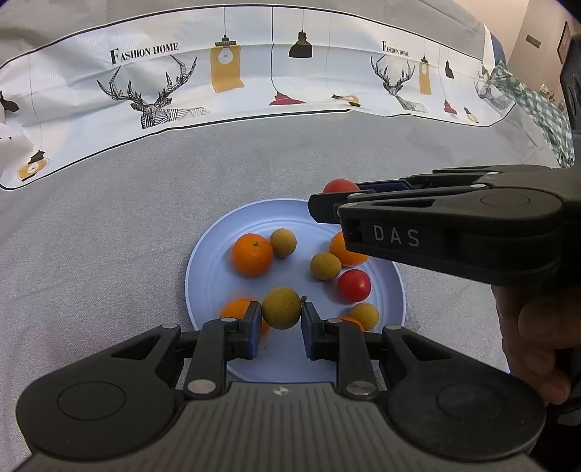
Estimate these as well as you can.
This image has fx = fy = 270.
The small yellow-green fruit @ (325, 266) measures 2.9 centimetres across.
The straight-line distance between the small yellow fruit @ (283, 241) and the small yellow-green fruit @ (325, 266) is 4.7 centimetres.
The large orange citrus @ (251, 256) lies at roughly 23.8 centimetres from the camera.
The large orange citrus @ (251, 256) and the red tomato @ (354, 285) are 9.8 centimetres apart.
In this image, the depth of the small yellow-green fruit @ (325, 266) is roughly 25.1 centimetres.
